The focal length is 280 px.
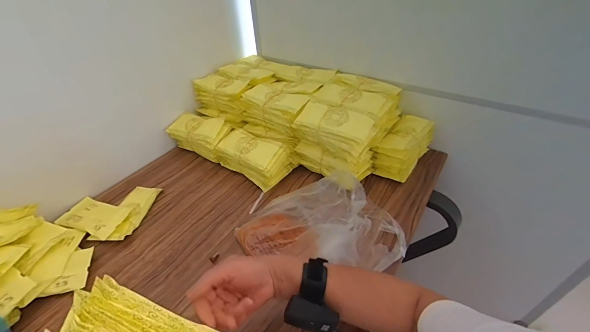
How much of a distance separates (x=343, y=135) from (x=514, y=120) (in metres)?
0.486

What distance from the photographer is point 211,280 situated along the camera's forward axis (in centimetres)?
36.3

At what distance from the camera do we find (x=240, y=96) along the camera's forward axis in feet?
2.469

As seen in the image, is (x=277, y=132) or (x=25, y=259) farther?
(x=277, y=132)

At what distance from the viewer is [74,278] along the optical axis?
0.522m

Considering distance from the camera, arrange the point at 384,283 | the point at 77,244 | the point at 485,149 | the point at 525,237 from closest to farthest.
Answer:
the point at 384,283
the point at 77,244
the point at 485,149
the point at 525,237

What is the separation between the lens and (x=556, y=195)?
95.4cm

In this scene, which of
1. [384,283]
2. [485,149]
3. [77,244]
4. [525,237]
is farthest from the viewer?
[525,237]

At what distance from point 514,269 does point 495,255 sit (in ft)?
0.255

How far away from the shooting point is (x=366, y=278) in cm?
40.2

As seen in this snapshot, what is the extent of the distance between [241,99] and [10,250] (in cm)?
56.0

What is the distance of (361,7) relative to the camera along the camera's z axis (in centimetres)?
71.8

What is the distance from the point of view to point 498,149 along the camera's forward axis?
2.985 ft

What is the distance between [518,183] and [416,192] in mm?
606

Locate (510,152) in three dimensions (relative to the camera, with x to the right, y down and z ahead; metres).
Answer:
(0.688, -0.041, 0.894)

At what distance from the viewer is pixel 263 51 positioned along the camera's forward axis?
3.183 feet

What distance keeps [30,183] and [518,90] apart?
1.383m

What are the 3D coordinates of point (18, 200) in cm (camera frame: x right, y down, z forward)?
(-87.7, 10.9, 88.9)

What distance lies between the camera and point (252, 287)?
0.387m

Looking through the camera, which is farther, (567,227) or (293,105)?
(567,227)

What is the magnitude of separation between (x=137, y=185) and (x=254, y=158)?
0.330m

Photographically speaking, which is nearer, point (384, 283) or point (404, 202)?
point (384, 283)

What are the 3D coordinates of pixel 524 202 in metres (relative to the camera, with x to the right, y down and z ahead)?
(0.876, 0.139, 1.071)
